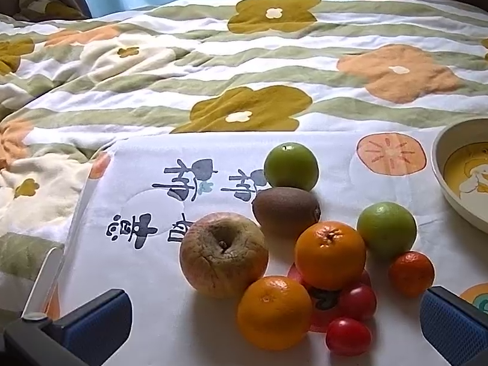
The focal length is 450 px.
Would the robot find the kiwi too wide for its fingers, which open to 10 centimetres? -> no
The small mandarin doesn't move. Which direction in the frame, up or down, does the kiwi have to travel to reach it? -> down
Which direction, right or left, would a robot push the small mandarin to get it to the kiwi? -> left
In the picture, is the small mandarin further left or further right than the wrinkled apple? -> right
